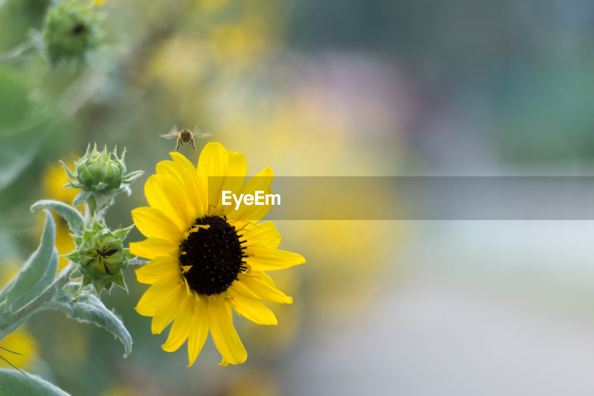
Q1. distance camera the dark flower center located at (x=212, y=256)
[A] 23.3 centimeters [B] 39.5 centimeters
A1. [A]

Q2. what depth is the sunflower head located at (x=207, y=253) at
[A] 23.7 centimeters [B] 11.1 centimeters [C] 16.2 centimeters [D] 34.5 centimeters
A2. [A]

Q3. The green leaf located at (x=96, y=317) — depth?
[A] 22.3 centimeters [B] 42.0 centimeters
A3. [A]

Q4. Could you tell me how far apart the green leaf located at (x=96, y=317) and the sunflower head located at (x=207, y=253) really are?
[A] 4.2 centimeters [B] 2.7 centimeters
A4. [A]

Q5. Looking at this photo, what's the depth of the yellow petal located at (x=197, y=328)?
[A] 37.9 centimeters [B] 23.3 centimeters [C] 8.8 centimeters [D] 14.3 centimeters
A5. [B]

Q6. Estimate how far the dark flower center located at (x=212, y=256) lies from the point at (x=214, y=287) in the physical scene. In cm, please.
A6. 1.2 centimeters.

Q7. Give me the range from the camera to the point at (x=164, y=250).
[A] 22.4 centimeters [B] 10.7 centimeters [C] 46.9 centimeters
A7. [A]

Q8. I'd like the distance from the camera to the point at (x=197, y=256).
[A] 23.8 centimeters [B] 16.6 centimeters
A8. [A]

